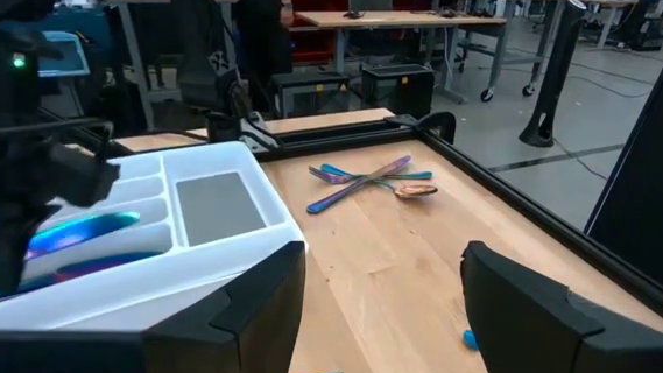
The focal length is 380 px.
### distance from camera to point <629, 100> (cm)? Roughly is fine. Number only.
344

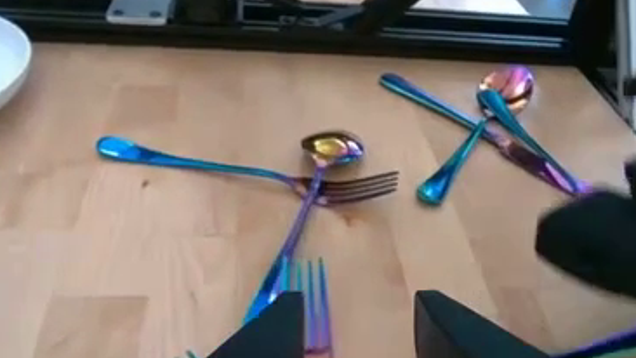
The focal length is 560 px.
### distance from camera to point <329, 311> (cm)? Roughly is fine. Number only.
29

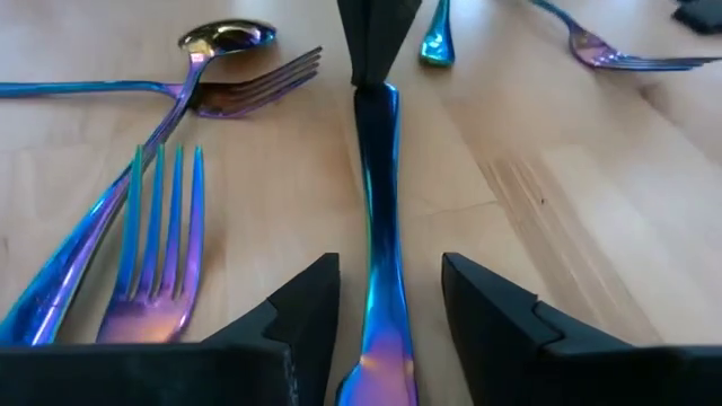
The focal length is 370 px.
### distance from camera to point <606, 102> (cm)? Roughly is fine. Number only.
17

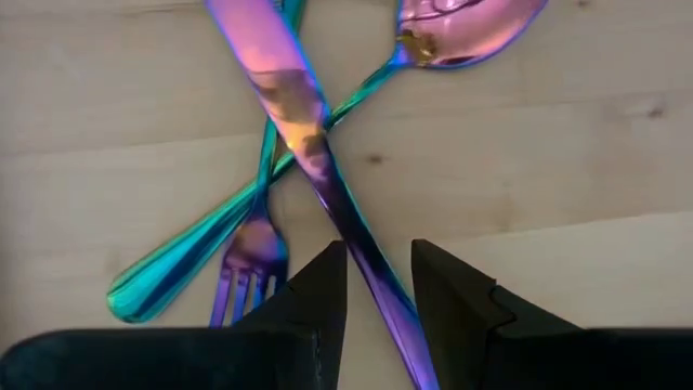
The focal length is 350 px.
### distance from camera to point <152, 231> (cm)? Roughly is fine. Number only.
12

